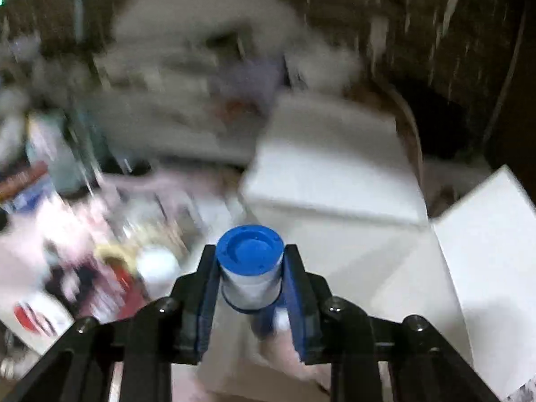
true width of the blue cap at pixel (250, 250) ... 2.9cm.
the blue cap at pixel (250, 250) distance to camera ... 12.0cm.
